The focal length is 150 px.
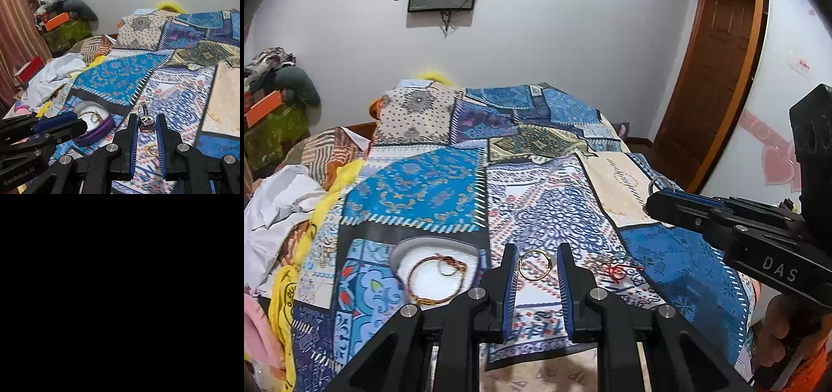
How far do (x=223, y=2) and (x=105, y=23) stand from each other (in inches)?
52.94

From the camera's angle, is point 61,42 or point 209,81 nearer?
point 209,81

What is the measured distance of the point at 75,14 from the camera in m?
1.464

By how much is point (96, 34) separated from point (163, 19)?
4.584ft

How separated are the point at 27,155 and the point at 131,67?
1.300 ft

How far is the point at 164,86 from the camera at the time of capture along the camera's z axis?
1.127ft

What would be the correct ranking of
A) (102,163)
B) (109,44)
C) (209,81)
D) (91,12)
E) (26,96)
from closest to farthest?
(102,163)
(209,81)
(26,96)
(109,44)
(91,12)

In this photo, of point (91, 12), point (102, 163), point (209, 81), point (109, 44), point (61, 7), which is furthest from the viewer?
point (91, 12)

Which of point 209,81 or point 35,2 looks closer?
point 209,81

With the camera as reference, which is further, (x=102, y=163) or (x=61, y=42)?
(x=61, y=42)

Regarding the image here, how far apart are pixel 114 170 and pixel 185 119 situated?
185 millimetres

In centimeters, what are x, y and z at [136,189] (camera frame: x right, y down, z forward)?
(1.5, 11.3, 15.7)

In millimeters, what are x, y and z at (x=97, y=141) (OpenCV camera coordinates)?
(-46, 88, 291)

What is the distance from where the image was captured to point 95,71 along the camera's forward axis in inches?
17.65

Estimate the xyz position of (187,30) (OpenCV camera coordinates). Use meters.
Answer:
(0.301, -0.300, 0.585)

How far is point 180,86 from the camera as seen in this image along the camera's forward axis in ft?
0.982

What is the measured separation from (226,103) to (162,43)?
453 mm

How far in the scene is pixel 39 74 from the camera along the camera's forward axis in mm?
902

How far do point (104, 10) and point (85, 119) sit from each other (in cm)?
162.1

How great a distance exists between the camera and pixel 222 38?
0.487 meters

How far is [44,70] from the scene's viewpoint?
907 mm

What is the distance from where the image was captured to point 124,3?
139.7 centimetres

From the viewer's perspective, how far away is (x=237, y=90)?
24.1cm
